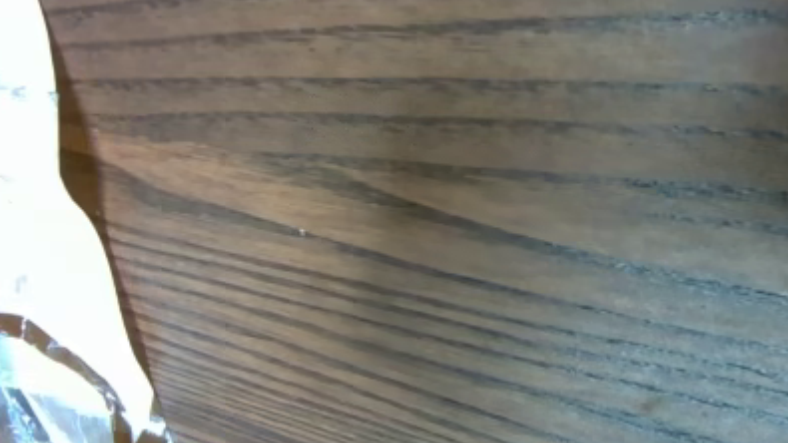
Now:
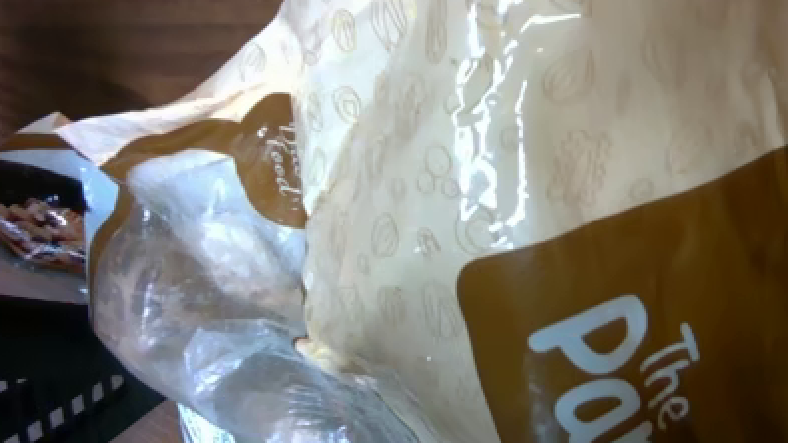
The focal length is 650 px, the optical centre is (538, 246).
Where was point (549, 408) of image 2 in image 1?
out of view
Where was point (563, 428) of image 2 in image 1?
out of view
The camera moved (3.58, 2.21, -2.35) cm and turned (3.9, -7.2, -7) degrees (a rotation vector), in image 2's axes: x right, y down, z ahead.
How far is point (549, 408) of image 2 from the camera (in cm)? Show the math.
In image 1: out of view, so can't triangulate
Depth by eye ≈ 6.5 cm
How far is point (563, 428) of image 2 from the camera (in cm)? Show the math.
In image 1: out of view, so can't triangulate
Depth by eye ≈ 6.6 cm
